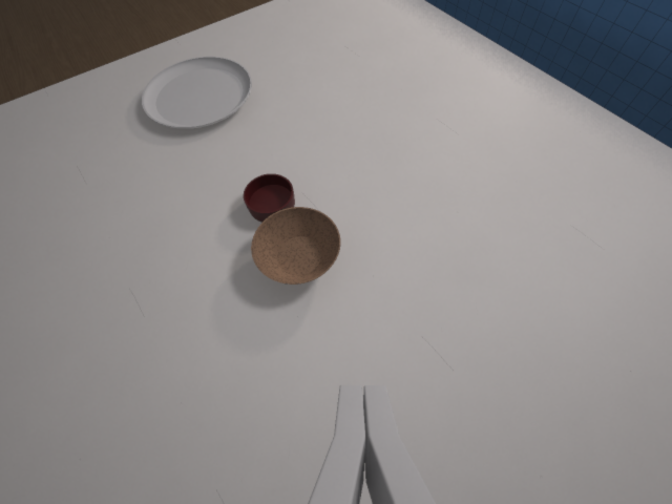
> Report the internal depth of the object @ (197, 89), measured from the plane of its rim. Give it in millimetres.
roughly 9 mm
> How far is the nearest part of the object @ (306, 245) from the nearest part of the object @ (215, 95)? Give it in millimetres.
roughly 172 mm
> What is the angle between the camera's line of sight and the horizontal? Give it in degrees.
roughly 60 degrees
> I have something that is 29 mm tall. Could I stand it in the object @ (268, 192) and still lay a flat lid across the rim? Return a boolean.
false
